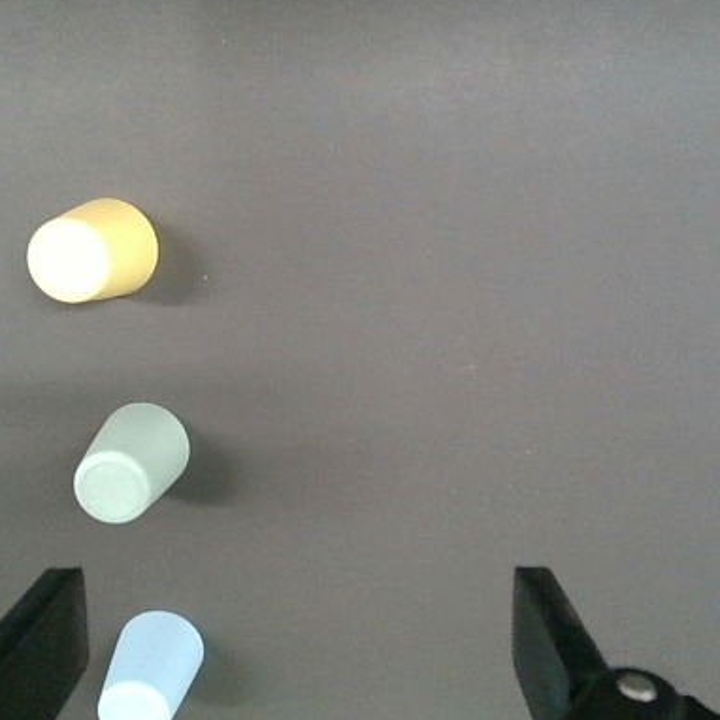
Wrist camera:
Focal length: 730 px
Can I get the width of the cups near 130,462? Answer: 2.5 inches.
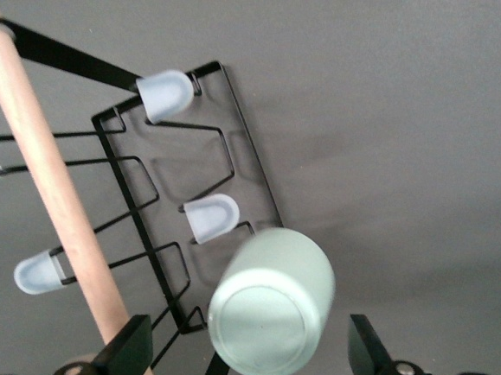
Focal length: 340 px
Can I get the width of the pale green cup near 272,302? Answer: 2.2 inches.
